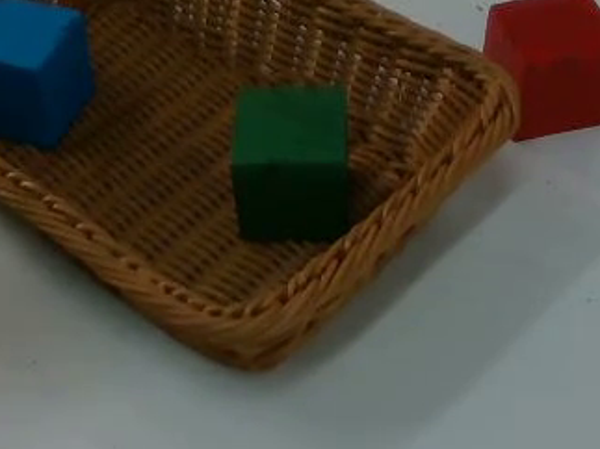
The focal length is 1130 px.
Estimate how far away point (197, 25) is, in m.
0.603
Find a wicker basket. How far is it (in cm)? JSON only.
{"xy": [199, 17], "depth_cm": 60.0}
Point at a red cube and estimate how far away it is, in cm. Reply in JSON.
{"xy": [558, 45], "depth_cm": 52.7}
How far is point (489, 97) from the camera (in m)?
0.483
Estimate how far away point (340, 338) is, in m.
0.486
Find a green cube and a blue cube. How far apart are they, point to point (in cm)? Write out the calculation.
Green cube: at (288, 128), depth ~ 48.1 cm
Blue cube: at (21, 65), depth ~ 52.5 cm
Difference across the image ~ 12.6 cm
Depth difference = 52.5 - 48.1 = 4.4 cm
Total distance = sqrt(difference across the image**2 + depth difference**2) = sqrt(12.6**2 + 4.4**2) = 13.3 cm
